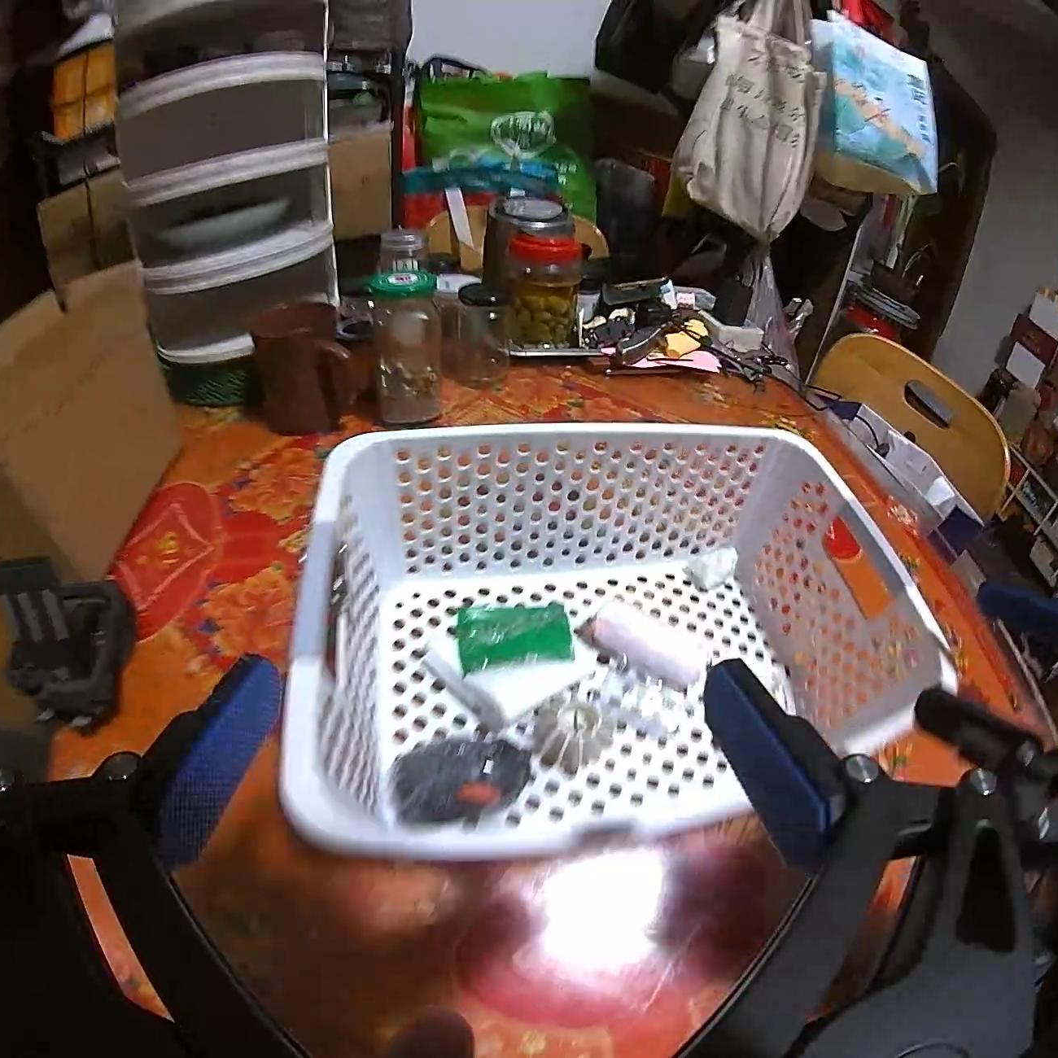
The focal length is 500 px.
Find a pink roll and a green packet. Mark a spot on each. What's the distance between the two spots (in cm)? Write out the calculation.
Pink roll: pixel (644, 645), depth ≈ 28.7 cm
Green packet: pixel (516, 640), depth ≈ 28.2 cm
Gap across the image ≈ 7.9 cm
Depth gap = 28.7 - 28.2 = 0.5 cm
Total distance = sqrt(gap across the image^2 + depth gap^2) = sqrt(7.9^2 + 0.5^2) = 7.9 cm
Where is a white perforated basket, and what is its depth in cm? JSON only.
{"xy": [555, 446], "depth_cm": 28.9}
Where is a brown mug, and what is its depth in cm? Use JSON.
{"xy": [299, 379], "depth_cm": 43.5}
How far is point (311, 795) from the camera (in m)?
0.135
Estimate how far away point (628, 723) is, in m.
0.270
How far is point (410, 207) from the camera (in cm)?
87.8
